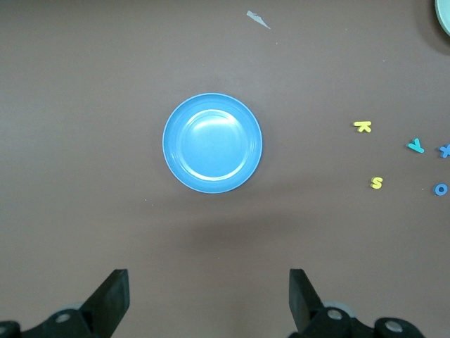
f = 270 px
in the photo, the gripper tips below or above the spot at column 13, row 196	Below.
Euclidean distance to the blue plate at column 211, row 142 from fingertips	40.9 cm.
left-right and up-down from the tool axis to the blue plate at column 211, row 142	Left by 2.1 cm and up by 8.7 cm.
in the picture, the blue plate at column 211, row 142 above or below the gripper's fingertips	Above.
